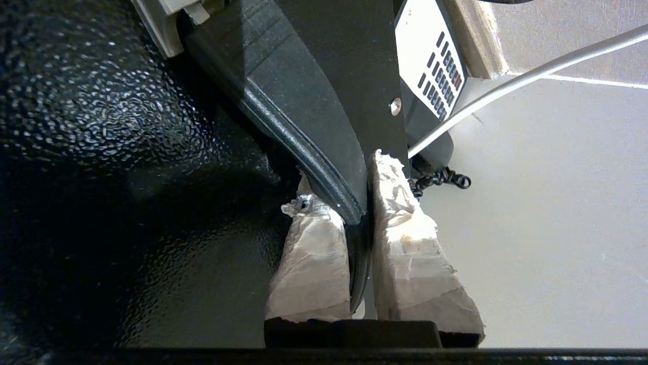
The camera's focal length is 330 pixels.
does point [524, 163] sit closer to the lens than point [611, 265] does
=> no
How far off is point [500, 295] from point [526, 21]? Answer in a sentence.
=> The segment joining point [526, 21] and point [500, 295] has a length of 28.7 cm.
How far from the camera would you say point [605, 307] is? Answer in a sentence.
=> The estimated depth of point [605, 307] from the camera is 30.4 cm.
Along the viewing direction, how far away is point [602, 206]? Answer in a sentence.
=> Seen from the camera, point [602, 206] lies at a depth of 32.2 cm.
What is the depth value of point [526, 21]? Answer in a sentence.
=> The distance from the camera to point [526, 21] is 32.4 cm.
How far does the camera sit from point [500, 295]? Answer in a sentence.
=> Point [500, 295] sits 35.7 cm from the camera.
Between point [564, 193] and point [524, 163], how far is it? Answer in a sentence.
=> The estimated distance from point [564, 193] to point [524, 163] is 5.1 cm.
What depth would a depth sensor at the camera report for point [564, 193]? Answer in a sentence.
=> In this image, the depth of point [564, 193] is roughly 34.3 cm.
